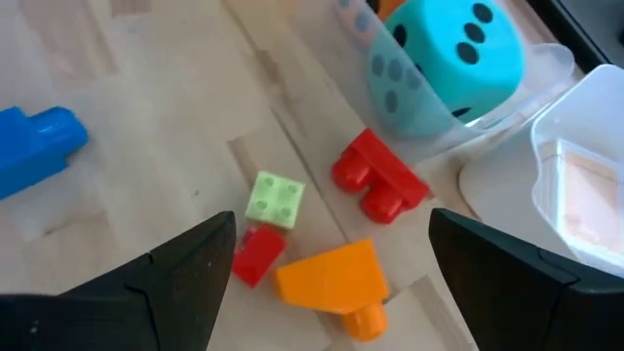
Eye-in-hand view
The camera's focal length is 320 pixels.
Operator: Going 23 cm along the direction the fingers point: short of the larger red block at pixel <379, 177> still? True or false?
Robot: False
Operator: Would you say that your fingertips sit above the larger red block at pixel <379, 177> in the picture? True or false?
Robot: False
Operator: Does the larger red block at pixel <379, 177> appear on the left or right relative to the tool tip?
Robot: right
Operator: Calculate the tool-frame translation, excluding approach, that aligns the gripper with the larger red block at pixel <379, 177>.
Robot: Right: 3.7 cm / down: 2.5 cm
